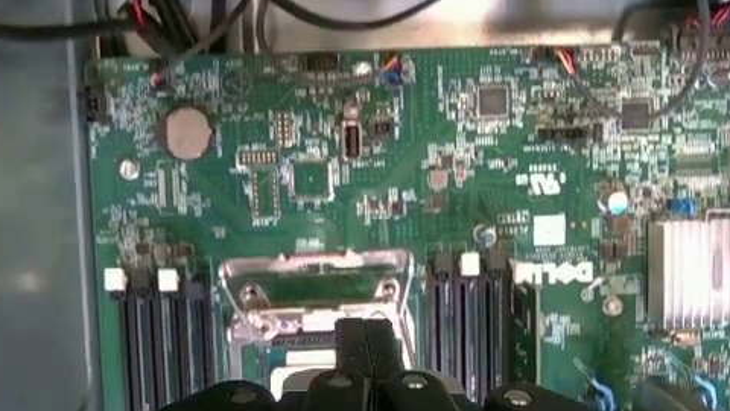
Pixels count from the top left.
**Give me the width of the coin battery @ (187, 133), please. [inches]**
0.8

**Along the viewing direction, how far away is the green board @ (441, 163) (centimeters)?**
24.2

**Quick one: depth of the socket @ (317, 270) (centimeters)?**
24.5

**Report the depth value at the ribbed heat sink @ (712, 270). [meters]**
0.236

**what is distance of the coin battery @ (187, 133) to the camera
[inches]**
9.3

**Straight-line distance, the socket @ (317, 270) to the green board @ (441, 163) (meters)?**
0.067

